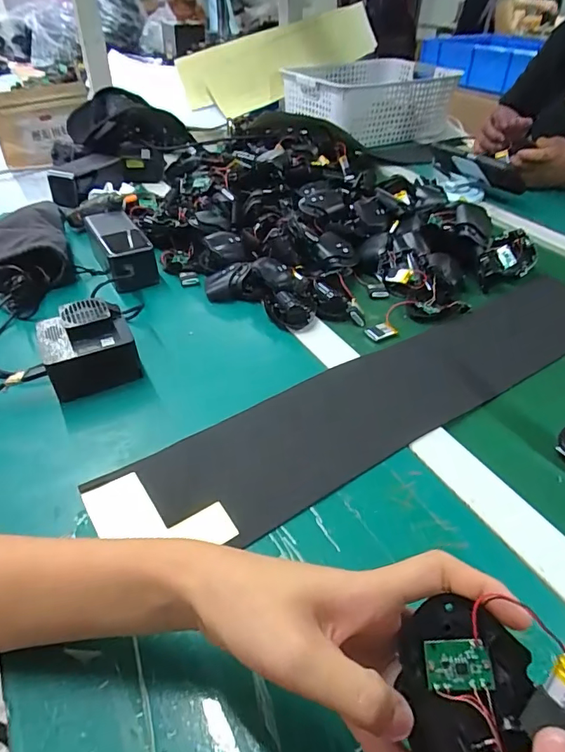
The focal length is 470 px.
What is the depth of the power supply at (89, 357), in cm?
43.7
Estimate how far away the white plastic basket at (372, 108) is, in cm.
109.1
